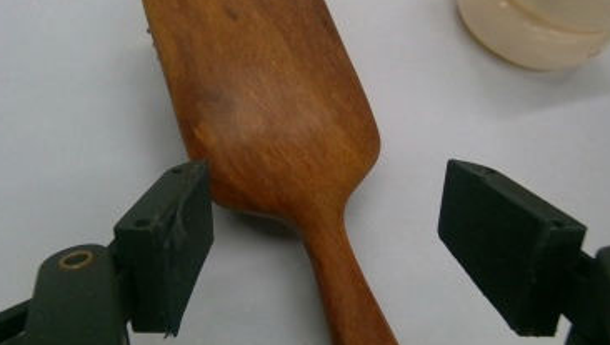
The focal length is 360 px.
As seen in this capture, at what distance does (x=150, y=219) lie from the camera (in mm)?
68

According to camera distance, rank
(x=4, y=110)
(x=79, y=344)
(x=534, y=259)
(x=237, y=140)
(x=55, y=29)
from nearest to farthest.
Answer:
1. (x=79, y=344)
2. (x=534, y=259)
3. (x=237, y=140)
4. (x=4, y=110)
5. (x=55, y=29)

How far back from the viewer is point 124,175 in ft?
0.55

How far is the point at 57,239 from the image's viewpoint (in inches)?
5.88

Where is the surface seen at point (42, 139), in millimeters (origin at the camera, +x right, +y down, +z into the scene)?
(-126, -16, 167)

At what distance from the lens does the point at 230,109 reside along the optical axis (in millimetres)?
145

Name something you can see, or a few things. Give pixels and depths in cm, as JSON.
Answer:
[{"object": "brush", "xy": [270, 120], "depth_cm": 14.6}]

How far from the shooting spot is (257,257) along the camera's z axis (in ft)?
0.53

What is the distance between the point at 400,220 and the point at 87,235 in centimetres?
14.5

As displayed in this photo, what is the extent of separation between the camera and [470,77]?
0.768 feet

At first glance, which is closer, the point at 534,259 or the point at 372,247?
the point at 534,259

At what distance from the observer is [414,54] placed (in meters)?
0.23

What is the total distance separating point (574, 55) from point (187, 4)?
0.745 feet

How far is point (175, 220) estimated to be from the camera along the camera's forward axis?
7.4 cm

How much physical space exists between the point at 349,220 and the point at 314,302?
42 millimetres

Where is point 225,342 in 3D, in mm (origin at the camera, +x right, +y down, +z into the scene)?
(-32, 69, 144)

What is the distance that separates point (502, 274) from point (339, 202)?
7.3 centimetres

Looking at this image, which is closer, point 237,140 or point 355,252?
point 237,140
